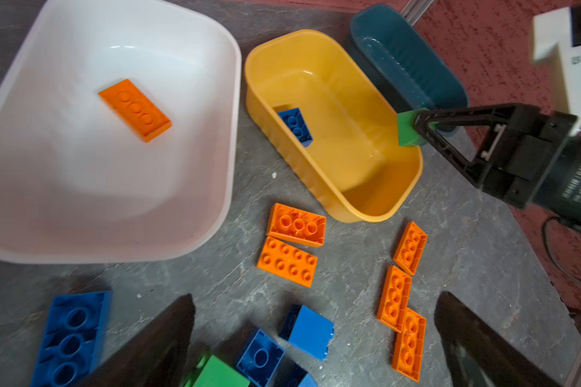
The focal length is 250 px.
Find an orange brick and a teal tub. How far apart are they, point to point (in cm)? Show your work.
Orange brick: at (135, 109), depth ≈ 25.7 cm
Teal tub: at (403, 60), depth ≈ 49.7 cm
Offset across the image ≈ 39.5 cm
Depth offset = 49.7 - 25.7 = 24.0 cm
Total distance = sqrt(offset across the image^2 + depth offset^2) = sqrt(39.5^2 + 24.0^2) = 46.2 cm
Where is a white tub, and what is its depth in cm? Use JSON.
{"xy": [63, 177], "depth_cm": 22.1}
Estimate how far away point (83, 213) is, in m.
0.219
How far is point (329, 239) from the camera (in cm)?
31.0
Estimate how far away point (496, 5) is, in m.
0.505
